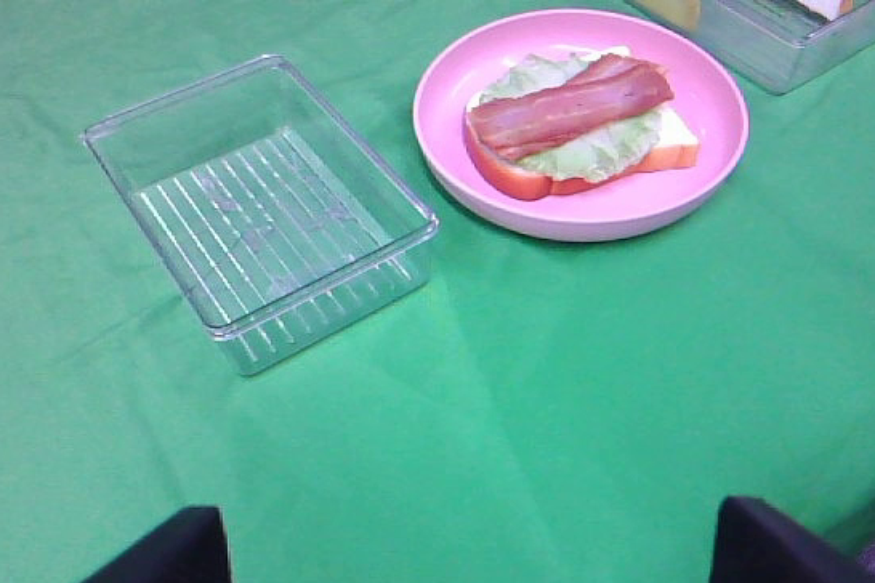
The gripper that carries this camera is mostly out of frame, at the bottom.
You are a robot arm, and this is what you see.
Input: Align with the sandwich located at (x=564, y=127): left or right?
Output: Right.
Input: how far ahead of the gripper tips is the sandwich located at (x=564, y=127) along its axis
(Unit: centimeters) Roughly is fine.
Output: 41 cm.
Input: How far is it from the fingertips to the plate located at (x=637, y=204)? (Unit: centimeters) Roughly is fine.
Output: 40 cm.
